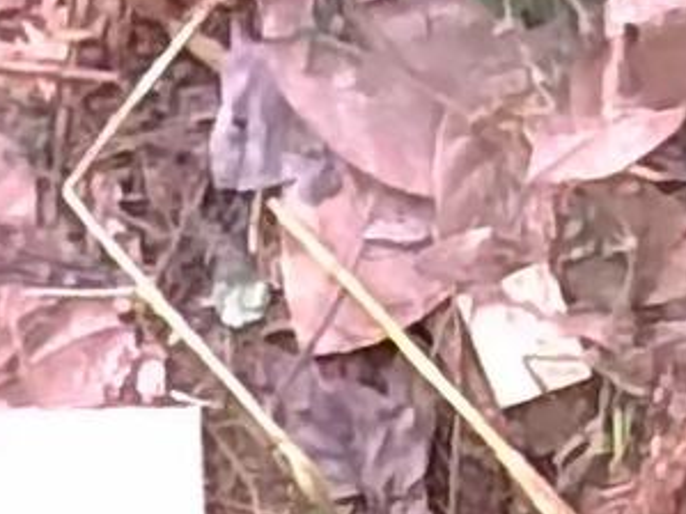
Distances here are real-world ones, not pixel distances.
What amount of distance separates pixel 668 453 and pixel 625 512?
0.02 metres

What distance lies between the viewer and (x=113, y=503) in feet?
1.72

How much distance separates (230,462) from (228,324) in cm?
4.5

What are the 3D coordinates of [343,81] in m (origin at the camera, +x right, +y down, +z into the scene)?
(0.001, -0.057, 0.517)

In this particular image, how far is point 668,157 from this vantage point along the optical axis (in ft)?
1.57

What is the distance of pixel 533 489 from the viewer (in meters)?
0.49

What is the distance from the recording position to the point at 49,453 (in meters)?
0.53

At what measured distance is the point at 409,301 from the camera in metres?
0.51

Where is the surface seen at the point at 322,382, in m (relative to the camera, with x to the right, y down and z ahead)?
(-0.006, 0.040, 0.503)

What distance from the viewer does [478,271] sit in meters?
0.49

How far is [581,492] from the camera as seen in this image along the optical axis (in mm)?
486

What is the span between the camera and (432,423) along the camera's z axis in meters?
0.50

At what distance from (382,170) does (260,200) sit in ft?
0.14

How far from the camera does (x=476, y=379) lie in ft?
1.64

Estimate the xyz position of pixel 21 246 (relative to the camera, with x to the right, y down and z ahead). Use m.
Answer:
(-0.105, -0.003, 0.538)
